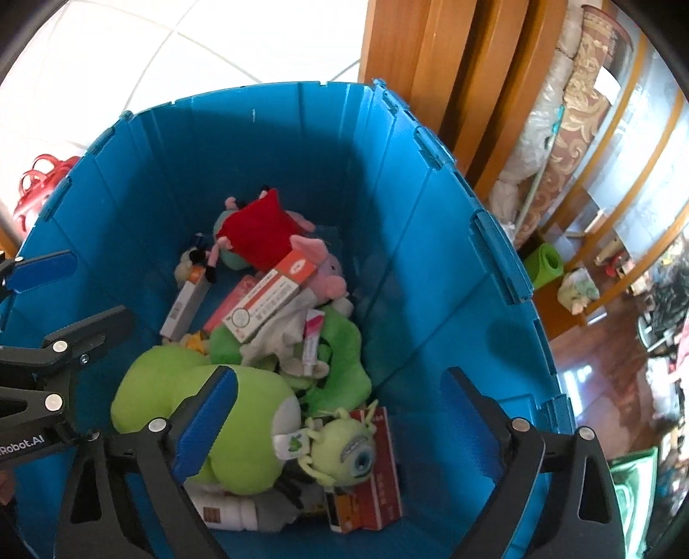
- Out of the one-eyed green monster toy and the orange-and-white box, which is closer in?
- Going with the one-eyed green monster toy.
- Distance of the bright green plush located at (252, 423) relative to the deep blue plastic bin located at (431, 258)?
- Close to 19.5 cm.
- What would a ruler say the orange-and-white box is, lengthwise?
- It's 13.5 cm long.
